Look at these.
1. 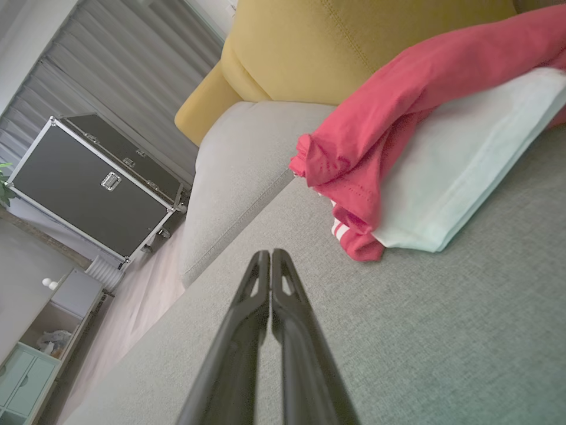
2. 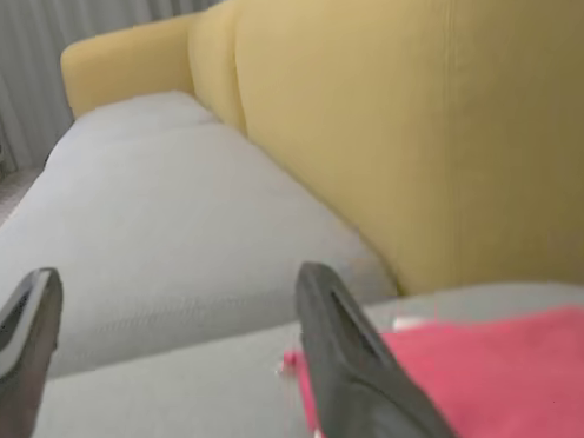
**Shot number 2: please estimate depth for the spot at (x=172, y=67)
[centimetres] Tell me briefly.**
Its depth is about 268.1 cm.

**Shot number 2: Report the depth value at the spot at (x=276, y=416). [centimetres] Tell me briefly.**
I'd say 34.4 cm.

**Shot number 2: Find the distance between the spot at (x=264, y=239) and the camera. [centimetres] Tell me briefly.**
It's roughly 69.9 cm from the lens.

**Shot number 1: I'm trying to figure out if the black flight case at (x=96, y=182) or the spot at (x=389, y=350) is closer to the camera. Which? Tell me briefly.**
The spot at (x=389, y=350) is closer.

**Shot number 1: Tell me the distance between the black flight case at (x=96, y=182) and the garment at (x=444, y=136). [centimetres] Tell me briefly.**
They're about 277.8 cm apart.

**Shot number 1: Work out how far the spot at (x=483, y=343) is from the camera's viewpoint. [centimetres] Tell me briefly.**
Somewhere near 13.4 cm.

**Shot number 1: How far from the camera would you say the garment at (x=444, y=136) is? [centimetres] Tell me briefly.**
Estimated at 19.3 cm.

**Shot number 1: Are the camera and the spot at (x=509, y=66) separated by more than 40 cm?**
no

